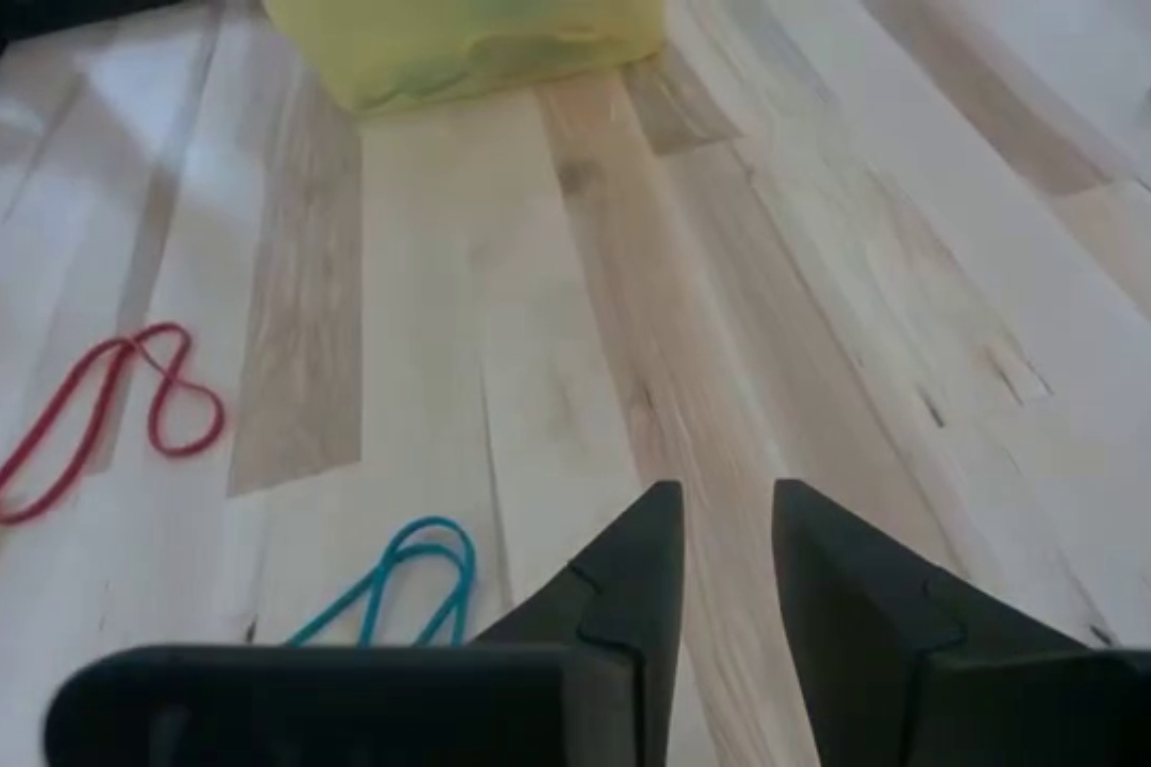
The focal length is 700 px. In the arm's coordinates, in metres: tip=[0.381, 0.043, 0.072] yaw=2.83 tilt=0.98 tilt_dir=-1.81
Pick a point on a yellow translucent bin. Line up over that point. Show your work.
Yellow translucent bin: pixel (401, 54)
Going straight down, the gripper lands at: (741, 656)
Offset right in the image ≈ -0.143 m
Offset up in the image ≈ 0.269 m
Image right, in the arm's axes = (cos(yaw), sin(yaw)) = (cos(2.83), sin(2.83)) = (-0.952, 0.307)
Image up, in the arm's axes = (-sin(yaw), cos(yaw)) = (-0.307, -0.952)
Move = offset right × image right + offset up × image up = -0.143 × (-0.952, 0.307) + 0.269 × (-0.307, -0.952) = (0.054, -0.300) m
New position = tip + move = (0.381, 0.043) + (0.054, -0.300) = (0.435, -0.257) m
Distance to move = √(0.054² + (-0.300)²) = 0.305 m
Lined up to begin with (within 0.02 m)? 0.305 ≥ 0.02, so no
